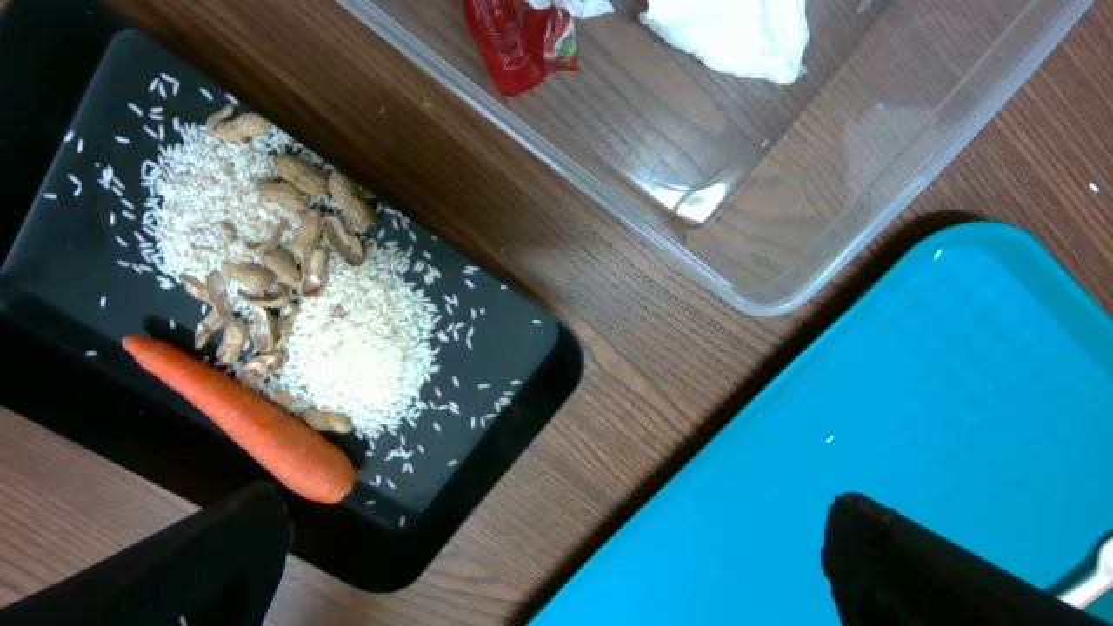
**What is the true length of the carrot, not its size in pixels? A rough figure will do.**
0.13 meters.

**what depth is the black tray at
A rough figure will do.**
0.25 meters.

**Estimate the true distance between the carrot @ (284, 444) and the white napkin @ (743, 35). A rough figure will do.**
0.30 meters.

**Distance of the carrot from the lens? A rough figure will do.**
0.29 meters.

